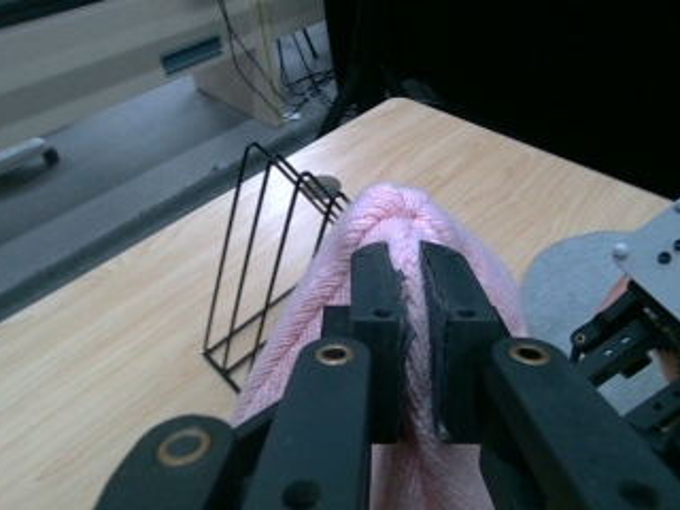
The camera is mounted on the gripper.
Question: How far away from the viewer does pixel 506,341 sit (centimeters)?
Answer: About 7.4 centimeters

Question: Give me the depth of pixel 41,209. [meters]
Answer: About 1.541 meters

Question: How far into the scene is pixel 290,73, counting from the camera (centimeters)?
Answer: About 218.9 centimeters

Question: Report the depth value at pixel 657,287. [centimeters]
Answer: About 17.3 centimeters

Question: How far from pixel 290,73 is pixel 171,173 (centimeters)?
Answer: About 86.2 centimeters

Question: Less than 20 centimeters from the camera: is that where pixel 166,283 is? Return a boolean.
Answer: False

